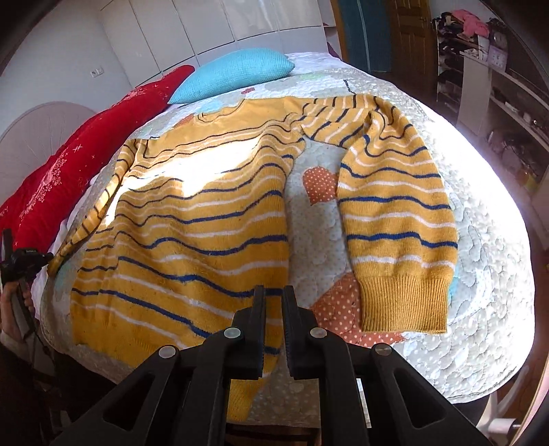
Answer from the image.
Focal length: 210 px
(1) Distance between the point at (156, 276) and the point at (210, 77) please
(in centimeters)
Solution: 64.6
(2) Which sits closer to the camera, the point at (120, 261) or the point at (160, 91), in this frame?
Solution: point at (120, 261)
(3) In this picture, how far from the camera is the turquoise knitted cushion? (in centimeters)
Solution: 50.5
